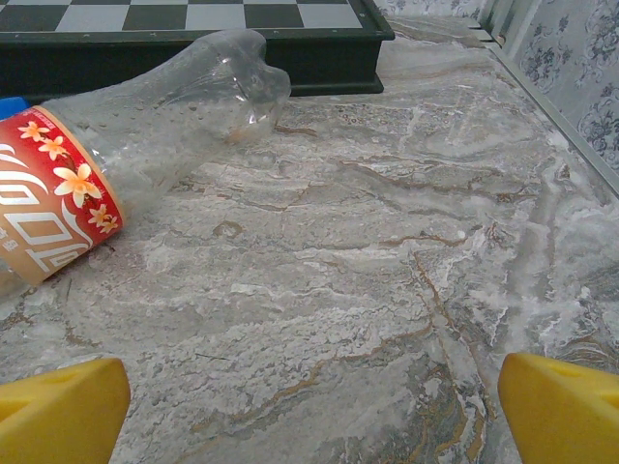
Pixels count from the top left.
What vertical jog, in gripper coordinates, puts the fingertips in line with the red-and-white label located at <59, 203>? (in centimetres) up by 2
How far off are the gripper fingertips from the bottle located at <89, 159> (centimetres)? 12
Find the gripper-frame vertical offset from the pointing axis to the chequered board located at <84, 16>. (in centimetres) up by 10
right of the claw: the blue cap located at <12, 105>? no
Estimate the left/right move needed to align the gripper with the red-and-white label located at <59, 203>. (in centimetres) left by 10
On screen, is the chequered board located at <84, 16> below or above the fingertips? above
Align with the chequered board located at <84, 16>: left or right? left
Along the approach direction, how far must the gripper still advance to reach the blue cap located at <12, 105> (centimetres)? 12
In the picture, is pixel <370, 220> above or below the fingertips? above
